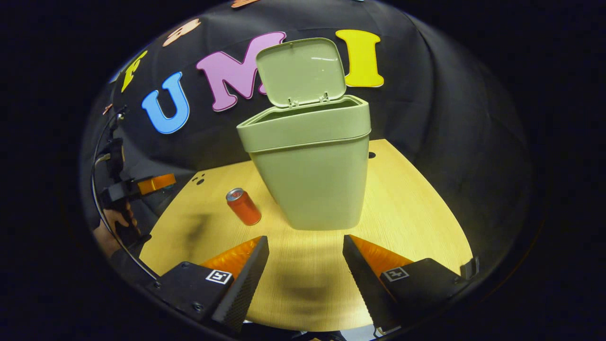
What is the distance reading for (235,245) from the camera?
0.33 metres

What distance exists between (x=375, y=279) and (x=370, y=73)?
60.6cm

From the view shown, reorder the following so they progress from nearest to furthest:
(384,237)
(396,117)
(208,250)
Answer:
(384,237), (208,250), (396,117)

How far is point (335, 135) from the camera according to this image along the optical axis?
175mm

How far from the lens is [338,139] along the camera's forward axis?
7.01 inches

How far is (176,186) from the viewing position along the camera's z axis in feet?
2.37

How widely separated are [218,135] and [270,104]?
0.28 metres

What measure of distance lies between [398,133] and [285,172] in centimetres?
62.1

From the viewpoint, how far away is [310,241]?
0.31 meters

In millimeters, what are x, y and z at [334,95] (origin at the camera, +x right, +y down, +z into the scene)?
(72, -207, 300)

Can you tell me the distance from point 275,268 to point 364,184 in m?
0.26

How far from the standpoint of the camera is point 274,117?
32.8 centimetres

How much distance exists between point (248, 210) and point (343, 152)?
287 mm

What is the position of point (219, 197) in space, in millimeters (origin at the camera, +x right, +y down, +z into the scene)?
(-332, 100, 536)

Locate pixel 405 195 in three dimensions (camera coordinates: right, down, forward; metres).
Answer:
(0.282, 0.064, 0.349)

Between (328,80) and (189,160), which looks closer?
(328,80)

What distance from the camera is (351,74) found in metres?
0.39

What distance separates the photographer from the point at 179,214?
1.572ft

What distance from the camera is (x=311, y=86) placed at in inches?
11.48

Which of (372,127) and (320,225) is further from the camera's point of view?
(372,127)

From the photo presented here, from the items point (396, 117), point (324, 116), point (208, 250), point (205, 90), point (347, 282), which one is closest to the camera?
point (324, 116)

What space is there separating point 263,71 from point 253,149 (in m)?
0.24
